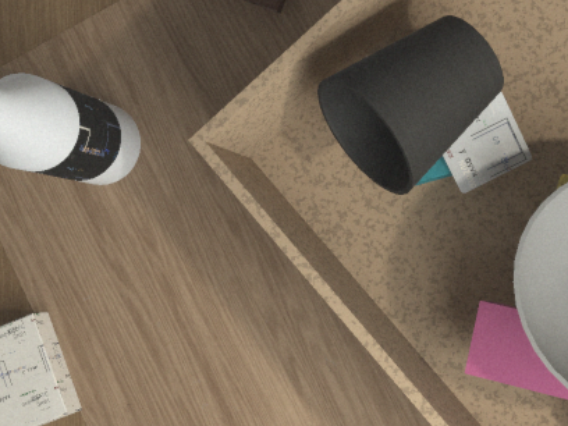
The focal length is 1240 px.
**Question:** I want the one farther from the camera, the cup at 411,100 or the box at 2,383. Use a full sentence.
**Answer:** Ranking the cup at 411,100 and the box at 2,383 by depth, the farther comes out as the box.

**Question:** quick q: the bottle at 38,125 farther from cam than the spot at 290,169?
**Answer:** No.

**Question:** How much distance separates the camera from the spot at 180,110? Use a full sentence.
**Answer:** The image puts the spot at 180,110 at a depth of 0.91 metres.

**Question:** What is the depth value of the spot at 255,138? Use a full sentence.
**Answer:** The image puts the spot at 255,138 at a depth of 0.86 metres.

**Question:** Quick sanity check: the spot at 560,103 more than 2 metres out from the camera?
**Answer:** No.

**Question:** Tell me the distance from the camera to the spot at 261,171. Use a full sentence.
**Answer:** From where the picture was taken, the spot at 261,171 is about 0.89 metres away.

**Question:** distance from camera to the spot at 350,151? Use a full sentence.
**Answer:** The distance between the lens and the spot at 350,151 is 0.80 metres.

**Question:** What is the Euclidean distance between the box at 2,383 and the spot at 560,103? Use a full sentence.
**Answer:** Between the box at 2,383 and the spot at 560,103, the distance is 0.44 metres.

